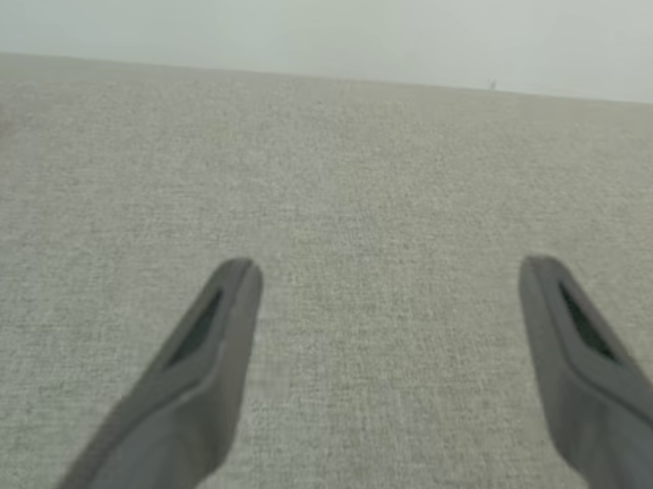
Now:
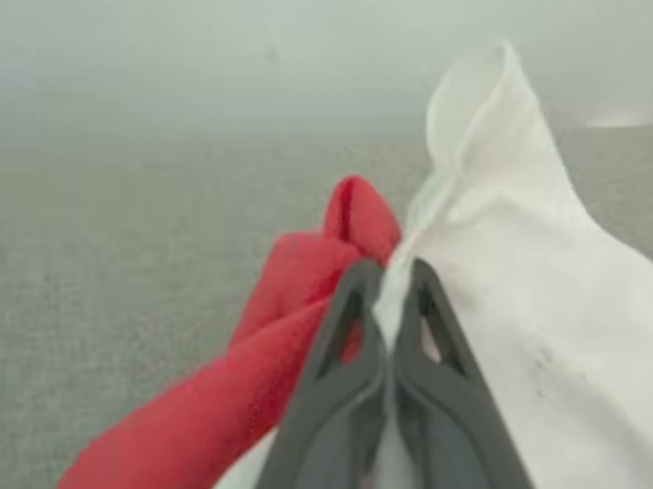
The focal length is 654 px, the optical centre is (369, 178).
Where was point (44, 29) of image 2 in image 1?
[329, 25]
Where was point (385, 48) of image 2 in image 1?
[569, 55]
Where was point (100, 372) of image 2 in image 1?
[399, 122]
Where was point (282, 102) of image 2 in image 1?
[485, 96]
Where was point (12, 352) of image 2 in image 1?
[352, 110]
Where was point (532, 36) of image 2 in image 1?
out of view
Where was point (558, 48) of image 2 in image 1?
out of view
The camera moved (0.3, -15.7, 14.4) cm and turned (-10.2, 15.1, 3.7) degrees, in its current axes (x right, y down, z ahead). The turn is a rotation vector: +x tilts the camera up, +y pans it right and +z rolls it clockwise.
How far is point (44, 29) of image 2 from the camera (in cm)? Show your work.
In image 1: (329, 25)
Lens distortion: small
Without the rotation = (329, 25) rotated by (10.2, -15.1, -3.7) degrees = (125, -109)
Shift in y = -109 − 29 = -138 px
Pixels from centre = -109 − 178 = -287 px
Depth = (focal length × move down − pixels from centre × move ahead) / shift = (654 × (-15.7) − (-287) × 14.4) / (-138) = (-10267.8 − (-4132.8)) / (-138) = -6135 / (-138) = 44.5 cm
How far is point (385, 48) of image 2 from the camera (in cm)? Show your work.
In image 1: (569, 55)
Lens distortion: small
Without the rotation = (569, 55) rotated by (10.2, -15.1, -3.7) degrees = (384, -71)
Shift in y = -71 − 48 = -119 px
Pixels from centre = -71 − 178 = -249 px
Depth = (focal length × move down − pixels from centre × move ahead) / shift = (654 × (-15.7) − (-249) × 14.4) / (-119) = (-10267.8 − (-3585.6)) / (-119) = -6682.2 / (-119) = 56.2 cm
